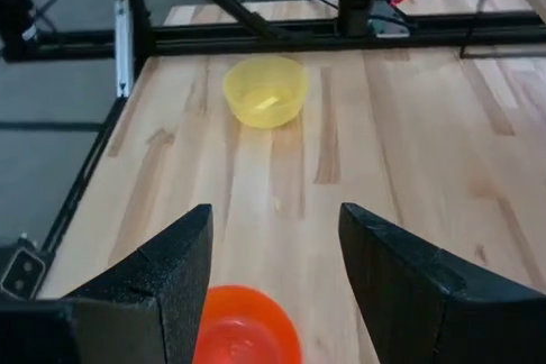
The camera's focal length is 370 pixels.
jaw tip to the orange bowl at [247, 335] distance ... 0.258 metres
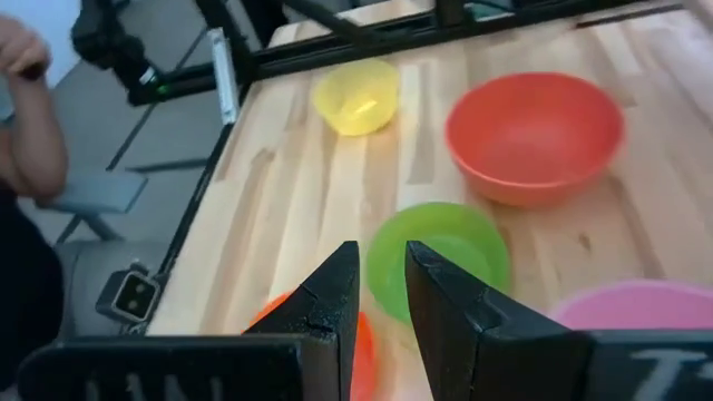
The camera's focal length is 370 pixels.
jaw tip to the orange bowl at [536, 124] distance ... 0.344 metres
